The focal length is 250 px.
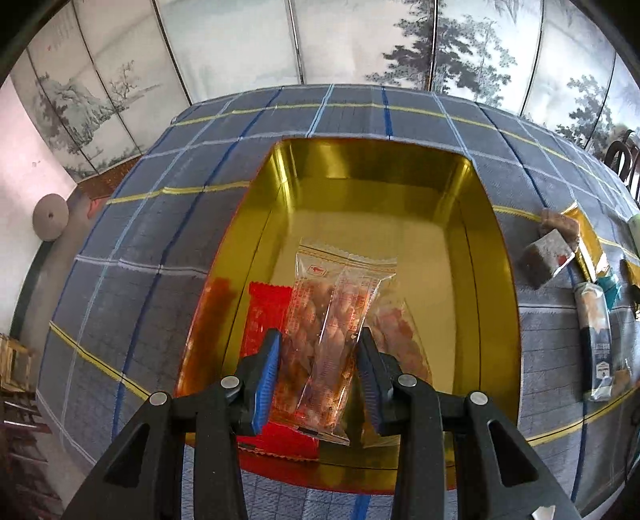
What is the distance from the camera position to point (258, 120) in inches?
12.78

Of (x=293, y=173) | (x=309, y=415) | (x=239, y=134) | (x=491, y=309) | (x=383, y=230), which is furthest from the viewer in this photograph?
(x=239, y=134)

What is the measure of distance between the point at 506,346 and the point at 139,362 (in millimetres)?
260

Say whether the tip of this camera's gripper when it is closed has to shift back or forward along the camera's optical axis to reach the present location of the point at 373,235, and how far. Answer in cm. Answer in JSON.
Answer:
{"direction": "forward", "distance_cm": 6.2}

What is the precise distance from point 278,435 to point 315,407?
0.138 ft

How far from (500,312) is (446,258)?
0.226ft

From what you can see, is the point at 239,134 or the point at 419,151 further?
the point at 239,134

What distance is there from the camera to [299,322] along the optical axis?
0.116m

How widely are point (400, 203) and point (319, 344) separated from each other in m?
0.154

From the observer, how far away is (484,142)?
261 mm

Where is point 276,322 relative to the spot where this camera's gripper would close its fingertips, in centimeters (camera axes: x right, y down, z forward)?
(-2.6, -0.4, 1.7)

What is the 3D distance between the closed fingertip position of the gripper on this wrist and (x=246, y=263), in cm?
8.0

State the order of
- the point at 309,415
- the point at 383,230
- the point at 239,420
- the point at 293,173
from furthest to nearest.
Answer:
the point at 293,173
the point at 383,230
the point at 309,415
the point at 239,420

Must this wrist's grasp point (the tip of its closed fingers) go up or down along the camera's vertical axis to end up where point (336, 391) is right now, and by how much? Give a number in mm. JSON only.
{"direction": "down", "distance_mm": 18}

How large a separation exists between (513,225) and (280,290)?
22.8 centimetres

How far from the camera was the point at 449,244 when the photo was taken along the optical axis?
18.2 cm

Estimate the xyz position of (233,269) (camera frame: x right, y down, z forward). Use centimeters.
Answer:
(-5.7, -0.2, 15.5)

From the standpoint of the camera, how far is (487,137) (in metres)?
0.269

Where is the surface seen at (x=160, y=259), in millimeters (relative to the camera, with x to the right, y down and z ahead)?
(-153, -12, 203)

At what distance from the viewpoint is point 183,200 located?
0.243 meters

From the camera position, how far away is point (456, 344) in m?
0.143

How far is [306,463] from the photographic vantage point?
0.370 feet

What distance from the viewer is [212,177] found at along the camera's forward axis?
25.7cm

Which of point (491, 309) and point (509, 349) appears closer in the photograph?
point (509, 349)

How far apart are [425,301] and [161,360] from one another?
0.203 meters

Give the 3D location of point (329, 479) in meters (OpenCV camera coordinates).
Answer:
(0.006, 0.124, 0.109)

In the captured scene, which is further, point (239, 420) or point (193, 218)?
point (193, 218)
